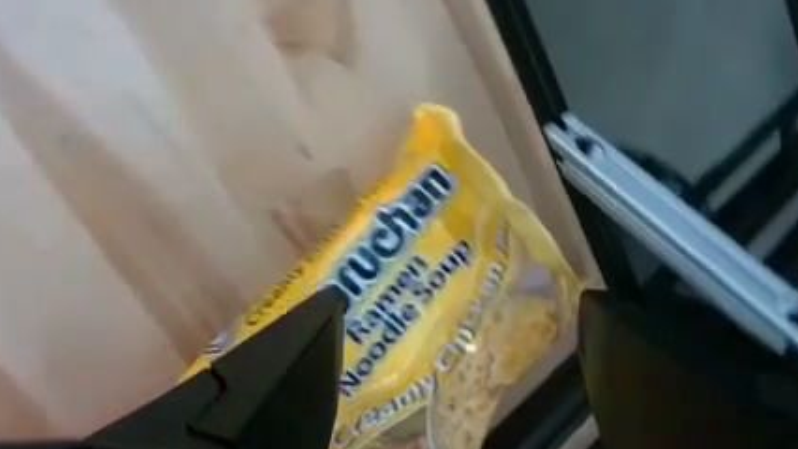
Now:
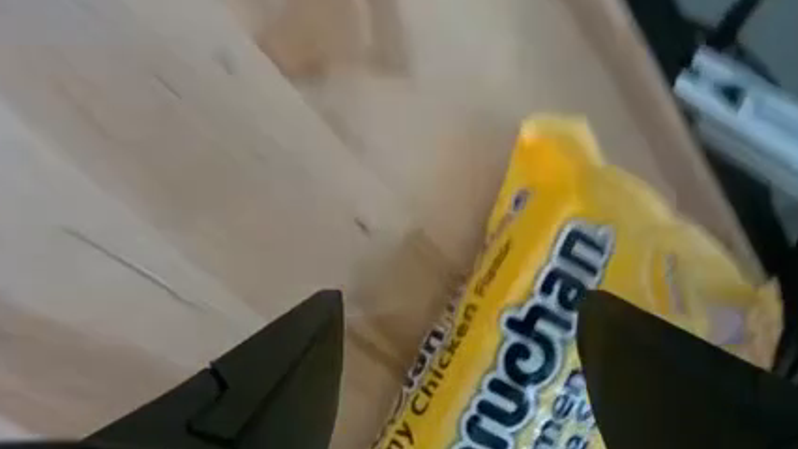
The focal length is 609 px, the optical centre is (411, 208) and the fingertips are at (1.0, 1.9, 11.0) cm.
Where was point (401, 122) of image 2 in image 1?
[343, 95]
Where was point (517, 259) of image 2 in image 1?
[395, 181]
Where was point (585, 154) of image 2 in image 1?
[450, 131]
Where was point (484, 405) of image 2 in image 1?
[352, 261]
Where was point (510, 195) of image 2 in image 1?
[404, 151]
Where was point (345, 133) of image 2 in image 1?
[305, 90]
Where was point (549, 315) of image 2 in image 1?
[405, 215]
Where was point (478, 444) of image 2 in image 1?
[343, 285]
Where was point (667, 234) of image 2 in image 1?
[503, 201]
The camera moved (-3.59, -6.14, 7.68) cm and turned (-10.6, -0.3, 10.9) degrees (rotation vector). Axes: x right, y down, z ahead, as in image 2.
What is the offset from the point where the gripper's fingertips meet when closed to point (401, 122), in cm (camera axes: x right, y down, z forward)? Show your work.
In image 1: (343, 95)
Lens distortion: small
Without the rotation = (343, 95) rotated by (10.6, 0.3, -10.9) degrees = (311, -11)
Parallax in y = -11 - 122 = -133 px
Pixels from centre = -11 - 208 = -219 px
Depth = (focal length · move down - pixels from centre · move ahead) / parallax = (609 · (-6.14) - (-219) · 7.68) / (-133) = (-3739.26 - (-1681.92)) / (-133) = -2057.34 / (-133) = 15.5 cm
Right of the camera = (x - centre x) · depth / focal length = (401 - 411) · 15.5 / 609 = -0.3 cm
Down from the camera = (y - centre y) · depth / focal length = (122 - 208) · 15.5 / 609 = -2.2 cm
Offset = (right, down, depth) - fingertips = (-0.3, -2.2, 15.5) - (1.0, 1.9, 11.0) = (-1.3, -4.1, 4.5) cm
Is that point where the fingertips would close? no
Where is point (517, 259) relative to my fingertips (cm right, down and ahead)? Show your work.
In image 1: (395, 181)
Lens distortion: small
Without the rotation = (395, 181) rotated by (10.6, 0.3, -10.9) degrees = (382, 70)
Parallax in y = 70 - 259 = -189 px
Pixels from centre = 70 - 208 = -138 px
Depth = (focal length · move down - pixels from centre · move ahead) / parallax = (609 · (-6.14) - (-138) · 7.68) / (-189) = (-3739.26 - (-1059.84)) / (-189) = -2679.42 / (-189) = 14.2 cm
Right of the camera = (x - centre x) · depth / focal length = (517 - 411) · 14.2 / 609 = 2.5 cm
Down from the camera = (y - centre y) · depth / focal length = (259 - 208) · 14.2 / 609 = 1.2 cm
Offset = (right, down, depth) - fingertips = (2.5, 1.2, 14.2) - (1.0, 1.9, 11.0) = (1.5, -0.7, 3.2) cm
Is that point where the fingertips would close? no
